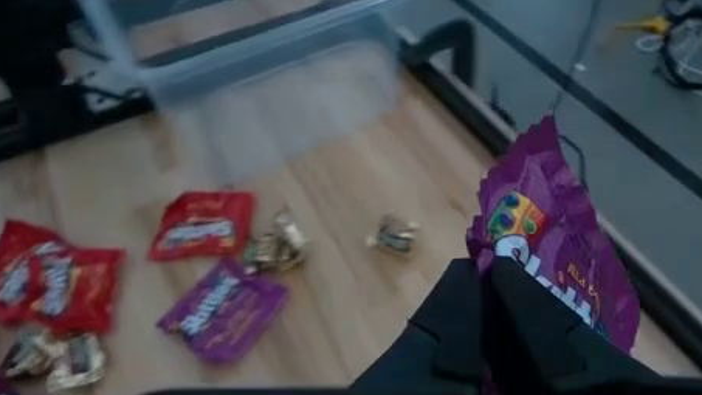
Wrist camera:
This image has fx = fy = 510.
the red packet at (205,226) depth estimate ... 44.3 centimetres
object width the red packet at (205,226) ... 7.9 centimetres
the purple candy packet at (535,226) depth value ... 11.8 centimetres
